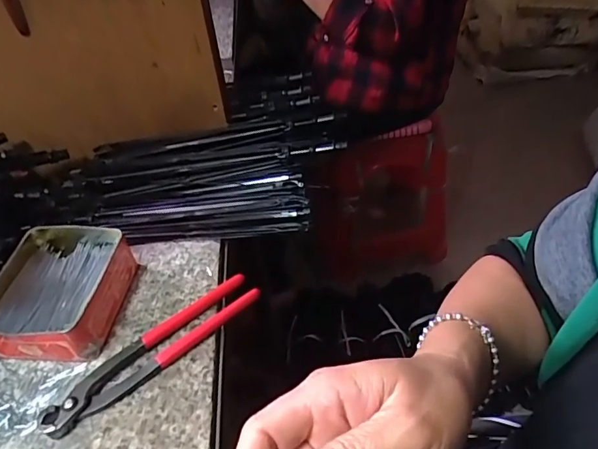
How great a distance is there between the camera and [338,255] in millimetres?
1339

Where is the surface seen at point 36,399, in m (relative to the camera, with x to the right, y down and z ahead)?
(-0.218, 0.145, 0.405)

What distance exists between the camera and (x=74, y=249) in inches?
19.64

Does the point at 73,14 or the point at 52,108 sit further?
the point at 52,108

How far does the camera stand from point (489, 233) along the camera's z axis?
1.776m

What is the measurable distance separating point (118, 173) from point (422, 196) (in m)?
1.111

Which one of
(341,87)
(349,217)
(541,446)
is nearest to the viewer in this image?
(541,446)

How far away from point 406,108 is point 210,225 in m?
0.736

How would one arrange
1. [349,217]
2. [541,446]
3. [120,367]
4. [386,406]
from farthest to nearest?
[349,217]
[120,367]
[541,446]
[386,406]

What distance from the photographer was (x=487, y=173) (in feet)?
5.574

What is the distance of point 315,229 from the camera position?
1266 mm

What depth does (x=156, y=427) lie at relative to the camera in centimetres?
37.9

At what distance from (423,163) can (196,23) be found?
0.931 meters

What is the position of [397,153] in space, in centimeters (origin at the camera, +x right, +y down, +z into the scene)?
(25.8, -18.7, 122.6)

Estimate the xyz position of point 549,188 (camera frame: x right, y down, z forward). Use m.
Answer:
(1.003, -0.145, 1.844)

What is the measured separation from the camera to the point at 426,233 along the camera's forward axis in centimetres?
138.8

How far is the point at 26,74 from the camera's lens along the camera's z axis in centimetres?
56.3

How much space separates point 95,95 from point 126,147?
0.237ft

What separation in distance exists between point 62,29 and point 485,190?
1508mm

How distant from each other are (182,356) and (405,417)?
0.270m

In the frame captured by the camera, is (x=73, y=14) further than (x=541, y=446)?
Yes

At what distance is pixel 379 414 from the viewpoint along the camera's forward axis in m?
0.203

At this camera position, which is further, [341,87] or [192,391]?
[341,87]
